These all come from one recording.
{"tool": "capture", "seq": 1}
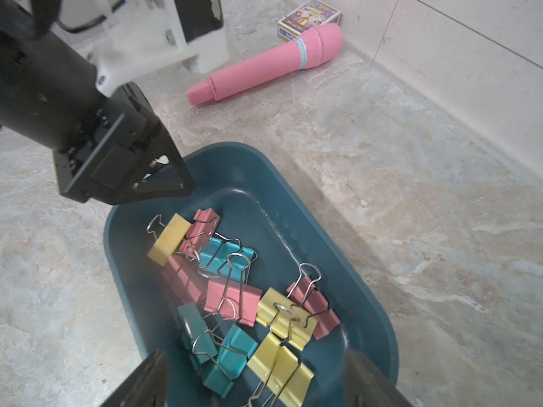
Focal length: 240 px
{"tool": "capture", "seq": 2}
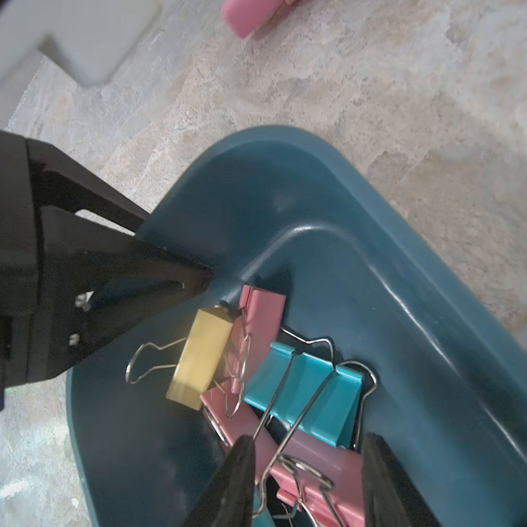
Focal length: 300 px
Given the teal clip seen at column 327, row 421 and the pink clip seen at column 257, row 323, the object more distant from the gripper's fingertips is the pink clip.
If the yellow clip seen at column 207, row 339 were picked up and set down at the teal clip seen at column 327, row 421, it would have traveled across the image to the right.
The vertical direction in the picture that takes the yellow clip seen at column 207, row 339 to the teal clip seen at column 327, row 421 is down.
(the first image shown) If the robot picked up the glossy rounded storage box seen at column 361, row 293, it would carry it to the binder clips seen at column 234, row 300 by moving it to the left in the frame.
